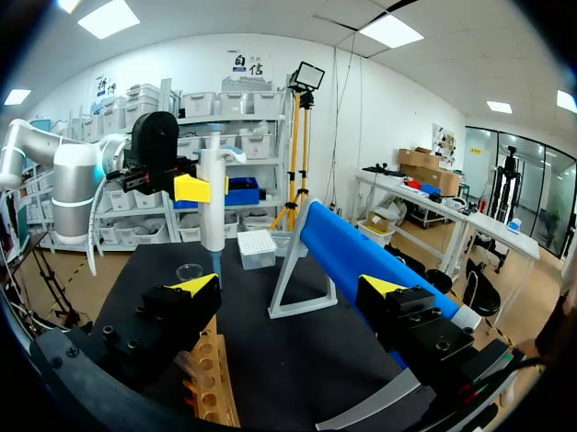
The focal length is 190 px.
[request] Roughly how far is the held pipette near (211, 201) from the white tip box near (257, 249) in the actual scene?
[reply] About 0.38 meters, straight-line.
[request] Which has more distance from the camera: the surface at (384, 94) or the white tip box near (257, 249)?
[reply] The surface at (384, 94) is the farther one.
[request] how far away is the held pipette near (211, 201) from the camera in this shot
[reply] 0.19 meters from the camera.
